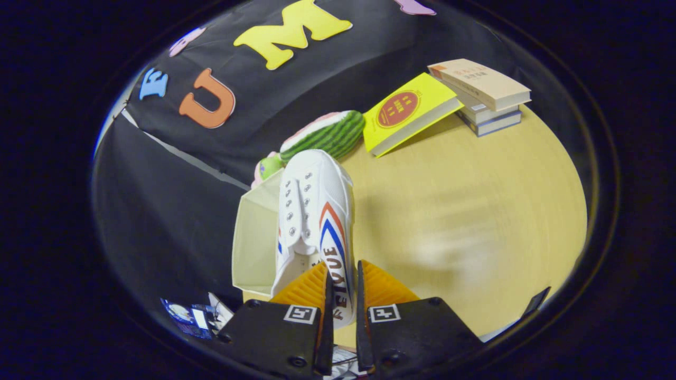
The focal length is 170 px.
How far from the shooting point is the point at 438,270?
0.432 ft

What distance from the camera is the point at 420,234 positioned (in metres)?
0.162

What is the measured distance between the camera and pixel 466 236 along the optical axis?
5.34 inches

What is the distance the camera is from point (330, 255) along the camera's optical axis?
0.114 meters

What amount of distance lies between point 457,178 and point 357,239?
0.148 m

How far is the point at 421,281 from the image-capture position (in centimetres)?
13.3

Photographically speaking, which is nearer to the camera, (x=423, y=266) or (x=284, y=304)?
(x=284, y=304)

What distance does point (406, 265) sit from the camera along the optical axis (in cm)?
15.0

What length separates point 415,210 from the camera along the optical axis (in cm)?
17.8

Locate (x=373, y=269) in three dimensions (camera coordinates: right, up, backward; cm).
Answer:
(2.4, -7.0, -11.9)

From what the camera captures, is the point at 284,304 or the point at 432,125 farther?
the point at 432,125

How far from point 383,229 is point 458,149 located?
0.536 ft

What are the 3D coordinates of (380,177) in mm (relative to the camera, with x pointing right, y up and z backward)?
(51, 22, -225)

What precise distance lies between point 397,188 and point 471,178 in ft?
0.325

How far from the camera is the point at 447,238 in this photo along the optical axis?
145 mm

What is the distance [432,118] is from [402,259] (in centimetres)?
20.6

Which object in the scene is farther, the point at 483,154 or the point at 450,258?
the point at 483,154
